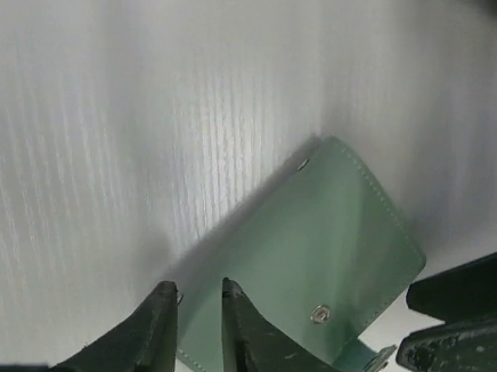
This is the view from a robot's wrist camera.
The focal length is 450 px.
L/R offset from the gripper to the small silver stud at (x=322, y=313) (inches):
right: 2.0
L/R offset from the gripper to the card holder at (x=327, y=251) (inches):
right: 2.1
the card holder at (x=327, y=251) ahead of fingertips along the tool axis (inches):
1.2
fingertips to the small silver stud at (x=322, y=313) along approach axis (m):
0.013
